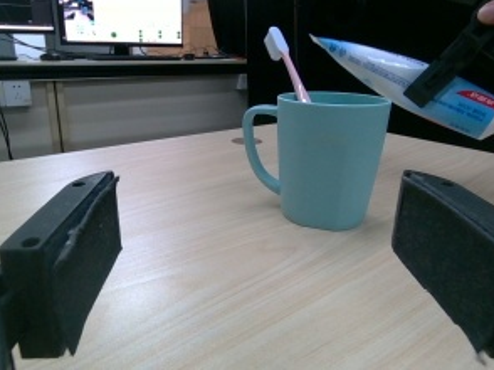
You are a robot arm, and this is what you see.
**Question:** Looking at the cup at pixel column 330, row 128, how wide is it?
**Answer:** 0.109 meters

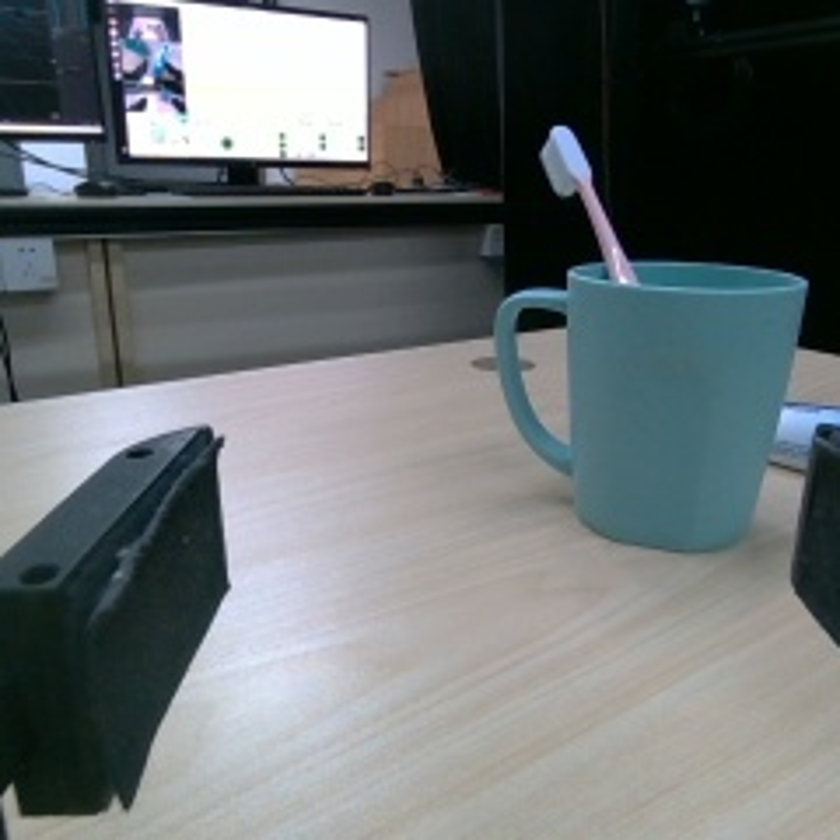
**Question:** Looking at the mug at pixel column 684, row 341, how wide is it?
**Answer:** 0.111 meters

